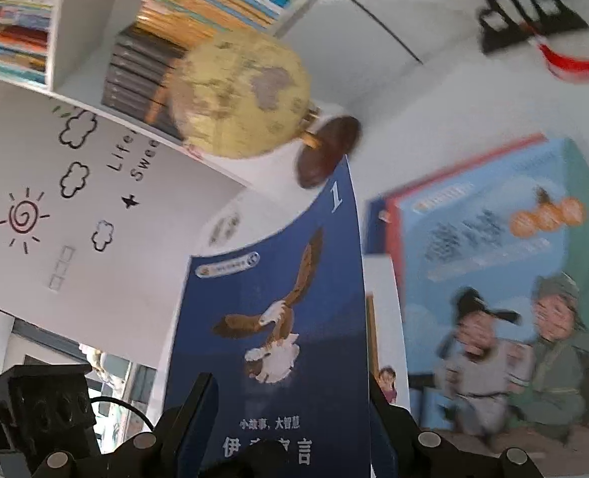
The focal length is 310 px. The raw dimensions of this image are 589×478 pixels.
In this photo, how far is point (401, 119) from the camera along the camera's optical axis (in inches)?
14.01

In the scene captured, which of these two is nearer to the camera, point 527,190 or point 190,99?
point 527,190

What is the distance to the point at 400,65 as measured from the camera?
40.1cm

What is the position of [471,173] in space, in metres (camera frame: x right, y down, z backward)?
(0.138, -0.058, -0.213)

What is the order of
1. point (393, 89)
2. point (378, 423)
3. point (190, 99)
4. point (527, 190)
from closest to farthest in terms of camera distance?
point (378, 423) → point (527, 190) → point (190, 99) → point (393, 89)

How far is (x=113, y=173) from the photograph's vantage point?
1.601m

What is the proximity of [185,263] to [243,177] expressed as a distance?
1156 millimetres

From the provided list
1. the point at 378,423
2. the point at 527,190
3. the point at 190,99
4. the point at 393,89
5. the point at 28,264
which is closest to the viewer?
the point at 378,423

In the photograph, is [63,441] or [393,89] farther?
[393,89]

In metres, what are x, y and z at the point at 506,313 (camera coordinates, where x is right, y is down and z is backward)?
(0.124, 0.036, -0.145)

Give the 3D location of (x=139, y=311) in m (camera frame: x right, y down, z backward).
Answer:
(-0.836, 0.360, -1.480)

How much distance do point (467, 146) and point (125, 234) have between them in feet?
5.594

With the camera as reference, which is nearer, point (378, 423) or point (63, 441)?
point (378, 423)

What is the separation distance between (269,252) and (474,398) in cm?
16.4

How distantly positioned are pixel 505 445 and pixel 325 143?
1.411ft

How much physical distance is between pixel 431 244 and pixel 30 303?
1717mm

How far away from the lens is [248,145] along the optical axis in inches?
14.64

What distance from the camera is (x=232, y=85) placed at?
1.022 ft

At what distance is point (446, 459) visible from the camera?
5.7 centimetres

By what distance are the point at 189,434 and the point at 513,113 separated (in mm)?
326

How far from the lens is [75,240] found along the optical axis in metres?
1.364

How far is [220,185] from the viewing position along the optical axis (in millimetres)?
2030

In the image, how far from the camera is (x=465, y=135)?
257 mm
